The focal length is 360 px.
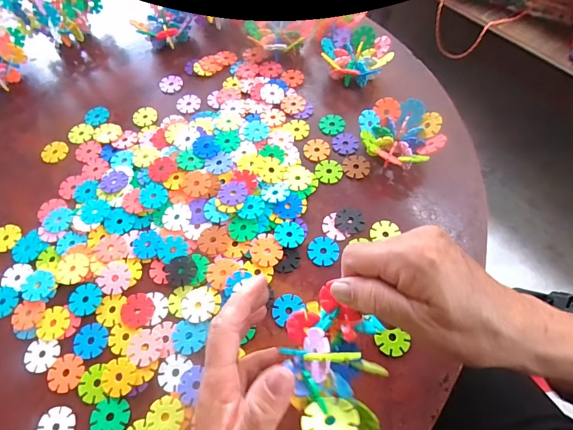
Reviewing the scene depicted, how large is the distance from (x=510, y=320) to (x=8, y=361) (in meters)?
0.410

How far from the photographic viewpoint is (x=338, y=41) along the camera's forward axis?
475mm

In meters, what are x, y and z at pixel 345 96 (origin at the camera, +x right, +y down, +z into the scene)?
(0.079, -0.160, 0.483)

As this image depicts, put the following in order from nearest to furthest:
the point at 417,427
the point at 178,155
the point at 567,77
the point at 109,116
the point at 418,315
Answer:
1. the point at 418,315
2. the point at 417,427
3. the point at 178,155
4. the point at 109,116
5. the point at 567,77

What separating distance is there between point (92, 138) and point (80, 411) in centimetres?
31.1

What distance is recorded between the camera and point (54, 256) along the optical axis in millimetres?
381

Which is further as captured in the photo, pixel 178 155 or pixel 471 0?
pixel 471 0

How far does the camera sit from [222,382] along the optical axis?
0.218 meters

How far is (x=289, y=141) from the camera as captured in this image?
1.432 feet

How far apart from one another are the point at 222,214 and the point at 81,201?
16.8cm

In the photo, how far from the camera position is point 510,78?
2.801 ft

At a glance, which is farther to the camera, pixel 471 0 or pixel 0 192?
pixel 471 0

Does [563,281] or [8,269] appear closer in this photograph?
[8,269]

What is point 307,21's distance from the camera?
0.494 m

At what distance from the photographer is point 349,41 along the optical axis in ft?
1.556

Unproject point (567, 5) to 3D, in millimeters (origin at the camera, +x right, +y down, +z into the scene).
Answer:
(616, -459, 787)

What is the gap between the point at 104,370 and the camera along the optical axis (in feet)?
1.054

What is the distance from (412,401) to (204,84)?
1.463 feet

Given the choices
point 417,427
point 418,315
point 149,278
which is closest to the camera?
point 418,315

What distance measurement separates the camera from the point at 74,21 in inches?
19.81

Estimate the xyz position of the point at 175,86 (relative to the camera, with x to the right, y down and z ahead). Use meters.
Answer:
(-0.153, -0.176, 0.491)

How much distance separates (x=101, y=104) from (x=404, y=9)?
2.974 feet

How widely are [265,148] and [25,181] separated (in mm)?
291
